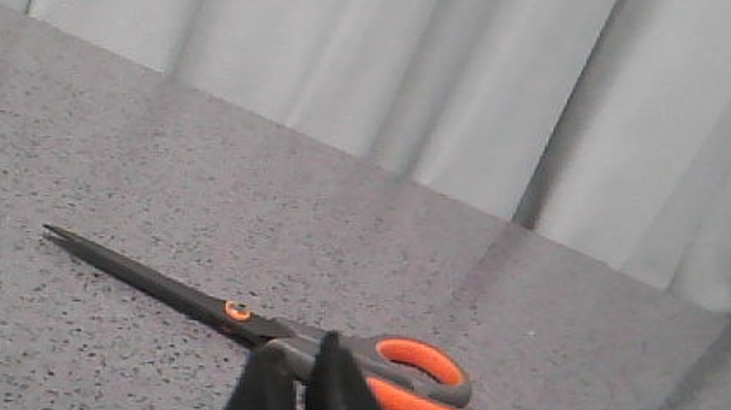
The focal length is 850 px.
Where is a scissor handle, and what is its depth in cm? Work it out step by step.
Pixel: (402, 360)
Edge pixels: (345, 336), (471, 389)
Size in the image = √((471 − 345)² + (389 − 336)²) = 137 px
True size ≈ 5.8 cm
Depth = focal length × true size / size in the image = 850 × 5.8 / 137 = 36.0 cm
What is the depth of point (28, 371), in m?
0.26
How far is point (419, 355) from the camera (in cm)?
37.2
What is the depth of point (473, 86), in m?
0.63
